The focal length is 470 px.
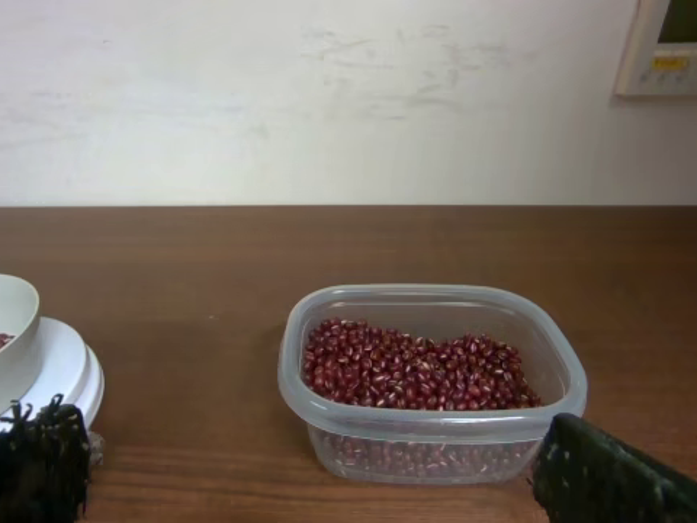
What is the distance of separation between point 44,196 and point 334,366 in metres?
0.55

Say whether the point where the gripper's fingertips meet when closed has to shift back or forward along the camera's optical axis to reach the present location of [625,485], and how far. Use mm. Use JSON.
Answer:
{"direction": "back", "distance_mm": 20}

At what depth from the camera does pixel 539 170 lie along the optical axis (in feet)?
2.03

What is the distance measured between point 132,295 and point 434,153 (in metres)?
0.39

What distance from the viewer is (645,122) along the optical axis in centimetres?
59.3

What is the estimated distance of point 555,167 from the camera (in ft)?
2.03

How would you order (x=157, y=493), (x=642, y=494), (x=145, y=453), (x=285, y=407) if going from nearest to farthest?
1. (x=642, y=494)
2. (x=157, y=493)
3. (x=145, y=453)
4. (x=285, y=407)

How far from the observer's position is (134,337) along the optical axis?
38.5cm

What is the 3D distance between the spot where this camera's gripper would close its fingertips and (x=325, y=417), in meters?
0.14

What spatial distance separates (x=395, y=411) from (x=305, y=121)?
434mm

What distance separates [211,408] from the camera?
0.32 meters

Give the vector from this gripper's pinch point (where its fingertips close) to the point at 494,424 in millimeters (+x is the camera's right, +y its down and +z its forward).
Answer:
(74, 42, 131)

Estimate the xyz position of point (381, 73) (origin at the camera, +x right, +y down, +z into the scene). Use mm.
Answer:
(38, -220, 554)

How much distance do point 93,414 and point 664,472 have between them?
316 millimetres

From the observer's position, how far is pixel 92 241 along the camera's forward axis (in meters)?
0.53

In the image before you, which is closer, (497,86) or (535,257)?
(535,257)

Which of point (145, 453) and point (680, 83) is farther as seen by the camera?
point (680, 83)

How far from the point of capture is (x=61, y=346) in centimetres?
31.0

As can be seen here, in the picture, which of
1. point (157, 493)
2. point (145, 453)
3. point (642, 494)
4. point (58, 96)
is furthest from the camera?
point (58, 96)

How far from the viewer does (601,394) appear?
0.34 m

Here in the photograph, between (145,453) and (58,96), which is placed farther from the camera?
(58,96)

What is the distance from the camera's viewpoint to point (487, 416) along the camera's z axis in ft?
0.74

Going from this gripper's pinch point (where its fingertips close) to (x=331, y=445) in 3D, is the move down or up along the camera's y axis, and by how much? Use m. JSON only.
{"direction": "down", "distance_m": 0.064}

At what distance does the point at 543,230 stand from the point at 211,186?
42.2cm

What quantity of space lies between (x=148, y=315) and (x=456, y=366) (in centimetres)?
27.1

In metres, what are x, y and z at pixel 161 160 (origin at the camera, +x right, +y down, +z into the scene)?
(-0.242, -0.131, 0.597)

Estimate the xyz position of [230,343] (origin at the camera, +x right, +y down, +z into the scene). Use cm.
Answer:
(-9.7, 6.7, 38.1)
